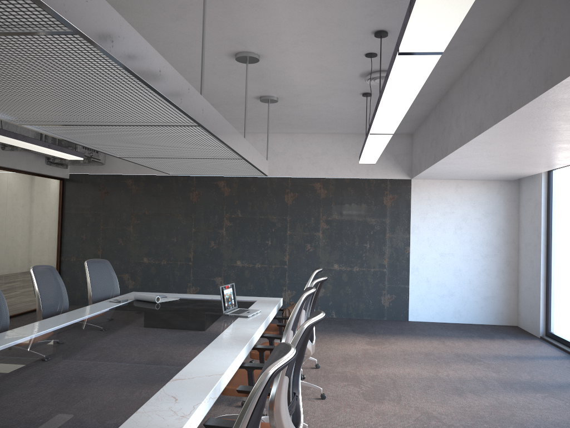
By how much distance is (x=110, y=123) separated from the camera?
3440 mm

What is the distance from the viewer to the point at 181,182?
9.33 metres

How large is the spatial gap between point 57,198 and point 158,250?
218 centimetres

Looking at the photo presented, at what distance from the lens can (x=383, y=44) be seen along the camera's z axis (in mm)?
4626

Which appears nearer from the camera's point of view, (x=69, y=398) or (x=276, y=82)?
(x=69, y=398)

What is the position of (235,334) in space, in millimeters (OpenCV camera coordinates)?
(-397, 960, 3931)

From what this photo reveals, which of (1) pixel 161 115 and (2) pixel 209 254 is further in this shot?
(2) pixel 209 254

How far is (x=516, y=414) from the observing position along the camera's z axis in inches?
174

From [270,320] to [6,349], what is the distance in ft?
7.81

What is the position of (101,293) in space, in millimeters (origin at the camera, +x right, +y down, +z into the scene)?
(-2184, 944, 5877)

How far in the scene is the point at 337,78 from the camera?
226 inches

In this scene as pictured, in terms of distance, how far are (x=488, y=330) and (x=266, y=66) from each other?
5.78m

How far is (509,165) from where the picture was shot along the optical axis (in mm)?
6782

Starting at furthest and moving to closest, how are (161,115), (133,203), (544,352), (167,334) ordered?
(133,203) > (544,352) > (167,334) > (161,115)

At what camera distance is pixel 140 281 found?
9361 millimetres

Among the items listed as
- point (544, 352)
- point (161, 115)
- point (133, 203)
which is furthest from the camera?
point (133, 203)

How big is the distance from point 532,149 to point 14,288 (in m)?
7.97

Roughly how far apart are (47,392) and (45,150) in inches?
160

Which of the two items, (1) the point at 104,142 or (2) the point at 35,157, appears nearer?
(1) the point at 104,142

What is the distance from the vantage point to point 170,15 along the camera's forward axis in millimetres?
4110

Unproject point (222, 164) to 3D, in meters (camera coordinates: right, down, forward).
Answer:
(-0.71, -0.57, 5.68)

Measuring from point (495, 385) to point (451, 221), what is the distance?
4015 mm

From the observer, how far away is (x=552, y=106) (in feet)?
11.7
